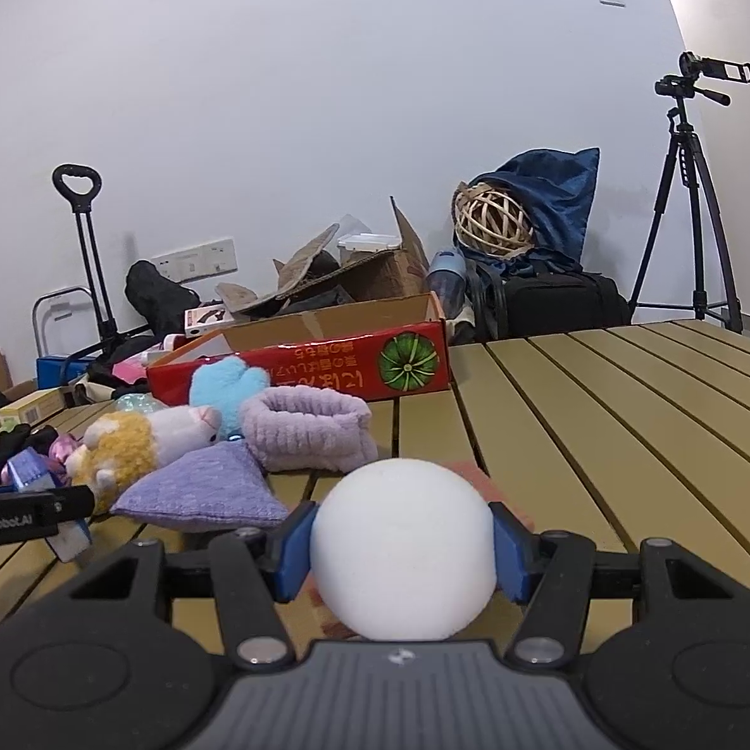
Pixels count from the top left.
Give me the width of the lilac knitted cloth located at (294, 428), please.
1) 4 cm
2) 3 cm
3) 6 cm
3
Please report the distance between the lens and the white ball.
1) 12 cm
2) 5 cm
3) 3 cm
1
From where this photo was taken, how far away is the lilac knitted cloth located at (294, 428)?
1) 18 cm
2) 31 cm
2
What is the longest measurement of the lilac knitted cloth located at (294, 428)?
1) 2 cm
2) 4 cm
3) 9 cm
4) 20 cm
3
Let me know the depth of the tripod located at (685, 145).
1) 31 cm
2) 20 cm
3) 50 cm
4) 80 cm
4
